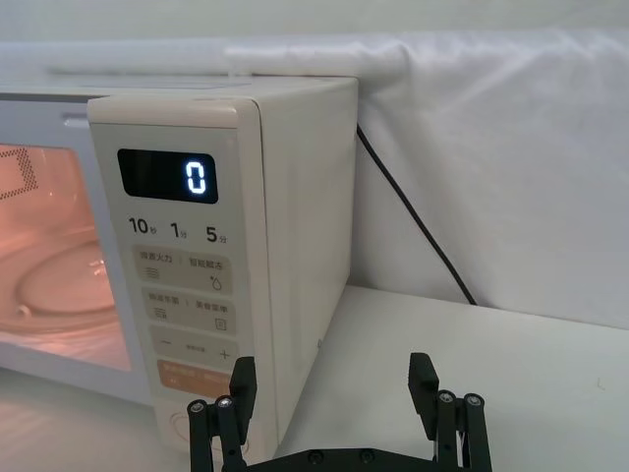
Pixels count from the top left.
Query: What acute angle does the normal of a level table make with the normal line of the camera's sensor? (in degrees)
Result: 67 deg
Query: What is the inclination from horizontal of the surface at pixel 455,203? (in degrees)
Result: 85 deg
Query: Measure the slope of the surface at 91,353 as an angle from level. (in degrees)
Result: 3 deg
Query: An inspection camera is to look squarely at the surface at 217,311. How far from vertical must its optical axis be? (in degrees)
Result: 90 deg
